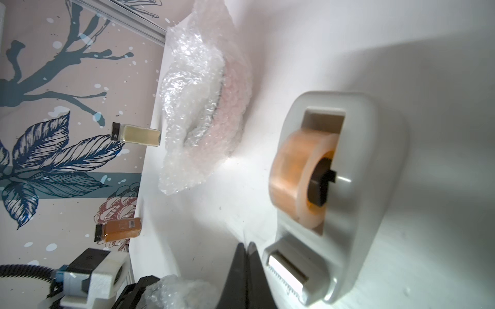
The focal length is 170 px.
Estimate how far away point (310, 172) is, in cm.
8.4
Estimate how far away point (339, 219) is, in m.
0.090
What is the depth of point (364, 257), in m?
0.108
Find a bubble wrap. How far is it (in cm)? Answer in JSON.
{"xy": [207, 83], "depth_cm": 15.4}
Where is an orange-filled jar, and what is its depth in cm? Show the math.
Location: (122, 229)
Edge pixels: (116, 220), (118, 239)
Span in pixels = √((118 − 116)² + (239 − 220)²) = 19 px
Real span ≈ 5.1 cm
Distance = focal length × real span ÷ span in pixels = 170 × 5.1 ÷ 19 = 45.6 cm
